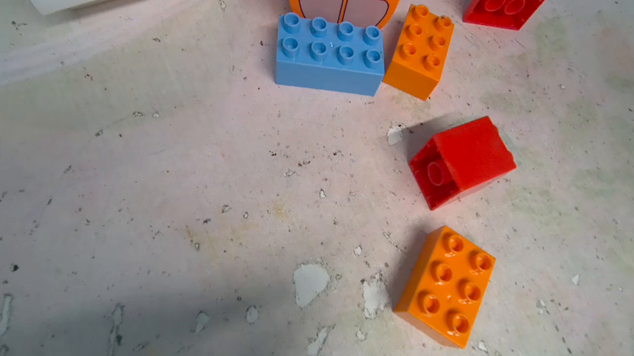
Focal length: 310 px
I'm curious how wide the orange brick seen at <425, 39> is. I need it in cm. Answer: Approximately 3.1 centimetres.
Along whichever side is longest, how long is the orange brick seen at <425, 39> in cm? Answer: Approximately 5.2 centimetres.
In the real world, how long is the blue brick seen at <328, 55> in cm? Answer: Approximately 6.1 centimetres.
